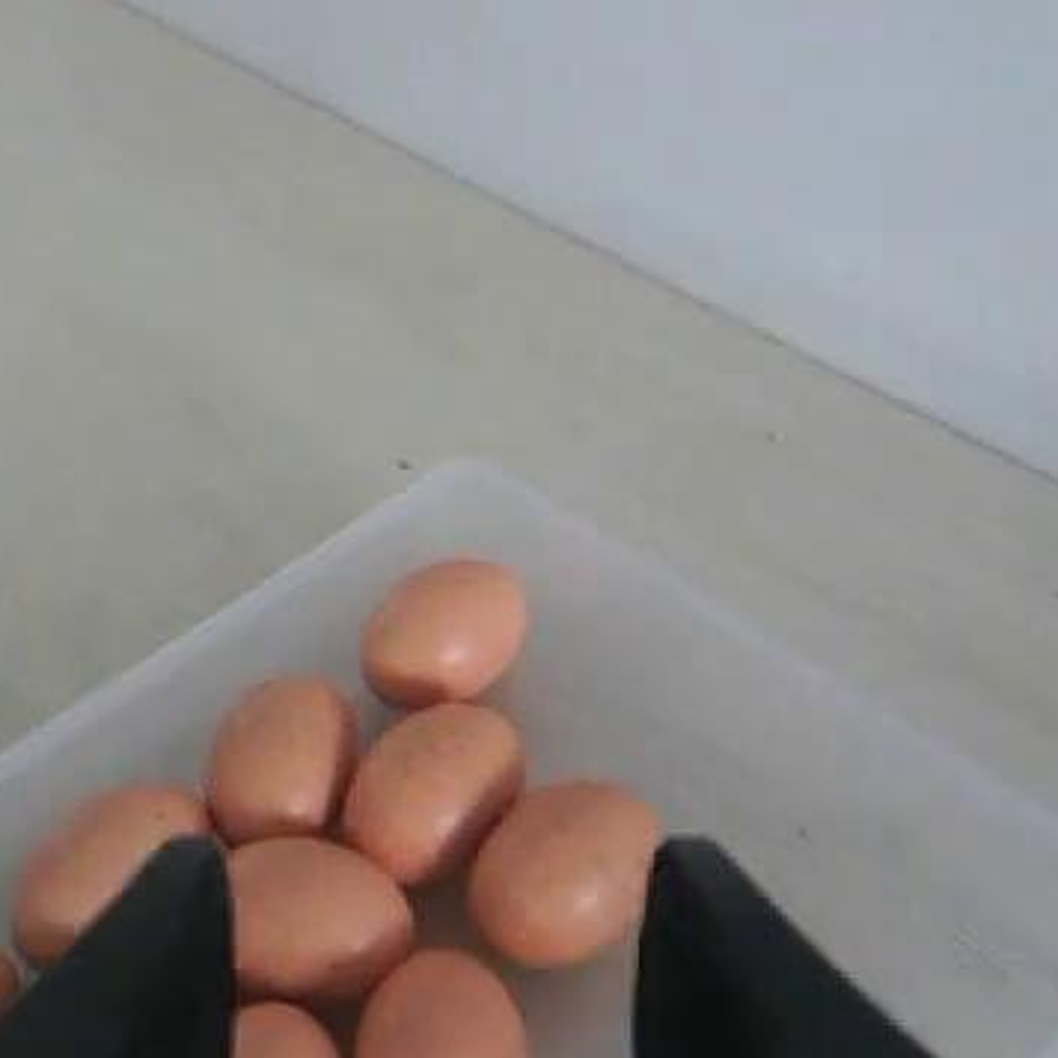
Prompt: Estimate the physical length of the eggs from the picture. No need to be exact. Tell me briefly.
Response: The longest measurement of the eggs is around 2 inches.

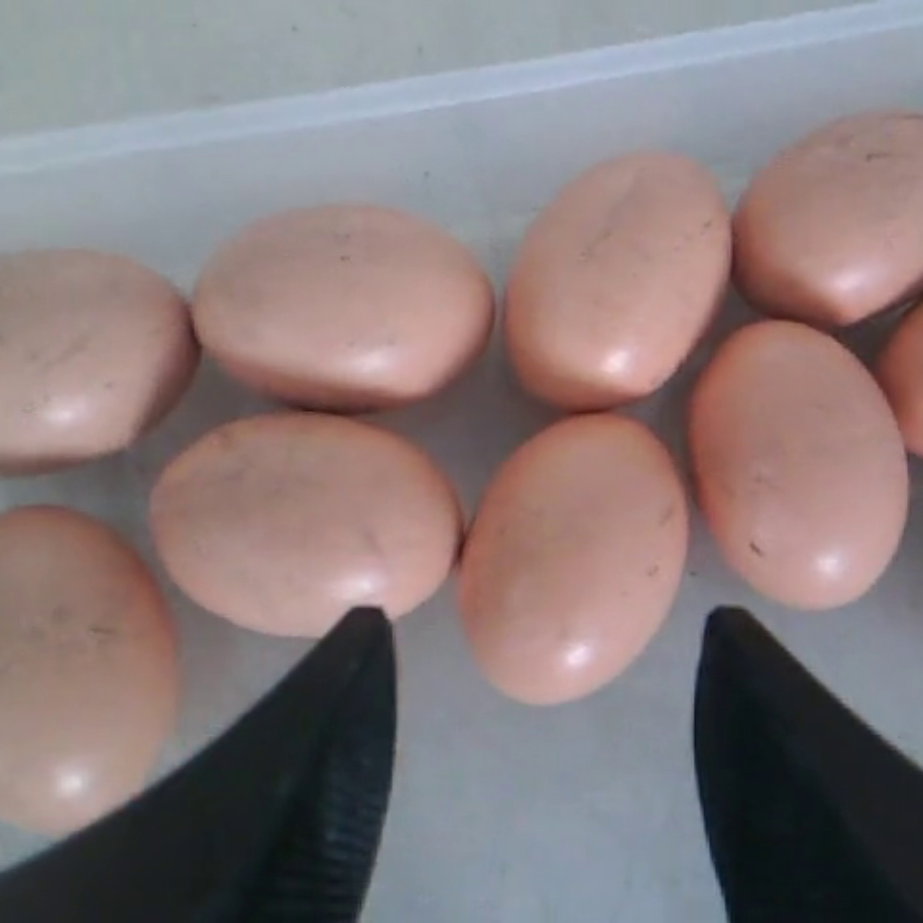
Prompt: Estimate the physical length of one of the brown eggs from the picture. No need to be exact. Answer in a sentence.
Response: The longest measurement of one of the brown eggs is around 2 inches.

